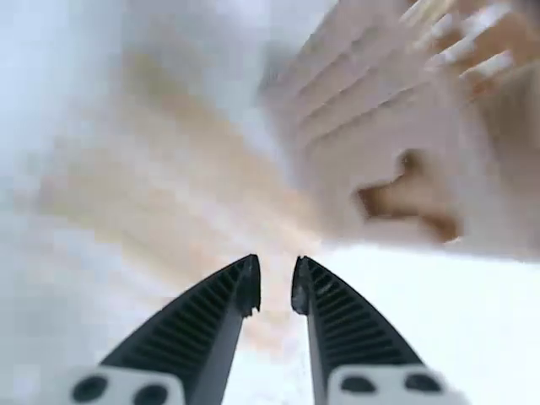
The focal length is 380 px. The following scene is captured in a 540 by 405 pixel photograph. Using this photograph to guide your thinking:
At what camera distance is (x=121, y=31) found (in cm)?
26.0

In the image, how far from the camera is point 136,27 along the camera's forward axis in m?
0.26

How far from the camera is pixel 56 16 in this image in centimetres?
25.0

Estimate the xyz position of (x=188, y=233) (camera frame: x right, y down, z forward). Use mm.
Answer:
(-63, 21, 265)

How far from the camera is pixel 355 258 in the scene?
0.30m

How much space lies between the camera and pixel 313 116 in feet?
0.82

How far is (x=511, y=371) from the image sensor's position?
349 millimetres

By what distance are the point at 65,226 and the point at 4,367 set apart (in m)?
0.09

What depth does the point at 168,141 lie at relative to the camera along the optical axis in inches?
10.34

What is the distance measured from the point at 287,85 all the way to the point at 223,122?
5.3cm

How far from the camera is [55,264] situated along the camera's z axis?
24.1cm

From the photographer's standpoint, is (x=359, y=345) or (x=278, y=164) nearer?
(x=359, y=345)

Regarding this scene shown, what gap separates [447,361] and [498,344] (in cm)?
5.6

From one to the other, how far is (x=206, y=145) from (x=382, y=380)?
0.726 feet

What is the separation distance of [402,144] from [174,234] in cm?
16.0

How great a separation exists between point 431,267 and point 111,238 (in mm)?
252

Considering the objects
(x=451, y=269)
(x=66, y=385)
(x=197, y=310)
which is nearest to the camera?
(x=66, y=385)

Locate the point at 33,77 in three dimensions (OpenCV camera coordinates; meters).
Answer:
(-0.157, -0.080, 0.243)

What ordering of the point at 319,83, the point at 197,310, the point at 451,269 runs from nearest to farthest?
the point at 197,310, the point at 319,83, the point at 451,269

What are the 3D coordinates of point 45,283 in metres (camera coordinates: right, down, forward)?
(-0.146, 0.051, 0.239)

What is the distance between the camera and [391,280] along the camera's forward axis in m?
0.31

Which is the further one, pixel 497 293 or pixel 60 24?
pixel 497 293

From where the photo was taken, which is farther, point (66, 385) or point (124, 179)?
point (124, 179)
